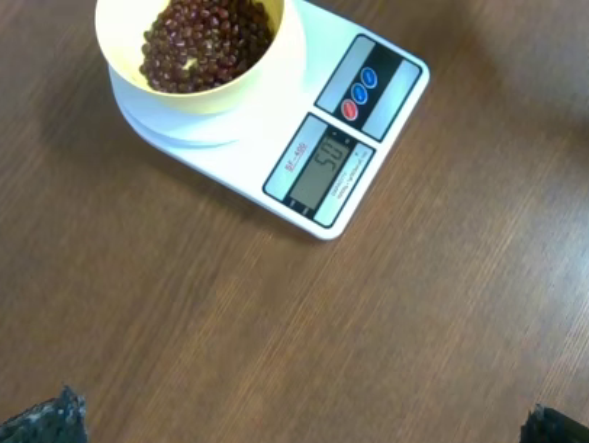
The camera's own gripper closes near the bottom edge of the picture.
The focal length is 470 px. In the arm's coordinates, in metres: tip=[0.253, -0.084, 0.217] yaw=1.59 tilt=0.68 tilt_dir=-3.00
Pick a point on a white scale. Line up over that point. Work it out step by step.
White scale: pixel (295, 154)
Going straight down, the gripper lands at: (339, 386)
Error right in the image ≈ -0.030 m
Error up in the image ≈ 0.158 m
Image right, in the arm's axes = (cos(yaw), sin(yaw)) = (cos(1.59), sin(1.59)) = (-0.019, 1.000)
Image up, in the arm's axes = (-sin(yaw), cos(yaw)) = (-1.000, -0.019)
Move = error right · image right + error up · image up = -0.030 · (-0.019, 1.000) + 0.158 · (-1.000, -0.019) = (-0.157, -0.033) m
Goal = tip + move = (0.253, -0.084) + (-0.157, -0.033) = (0.096, -0.117) m
Length of the move = √((-0.157)² + (-0.033)²) = 0.160 m
Lined up before moving (within 0.02 m)? 0.160 ≥ 0.02, so no
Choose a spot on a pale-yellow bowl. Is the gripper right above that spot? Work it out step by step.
Pale-yellow bowl: pixel (245, 86)
Going straight down, the gripper lands at: (339, 386)
Error right in the image ≈ -0.056 m
Error up in the image ≈ 0.183 m
Image right, in the arm's axes = (cos(yaw), sin(yaw)) = (cos(1.59), sin(1.59)) = (-0.019, 1.000)
Image up, in the arm's axes = (-sin(yaw), cos(yaw)) = (-1.000, -0.019)
Move = error right · image right + error up · image up = -0.056 · (-0.019, 1.000) + 0.183 · (-1.000, -0.019) = (-0.182, -0.059) m
Goal = tip + move = (0.253, -0.084) + (-0.182, -0.059) = (0.071, -0.143) m
Length of the move = √((-0.182)² + (-0.059)²) = 0.191 m
Lined up (within 0.02 m)? 0.191 ≥ 0.02, so no
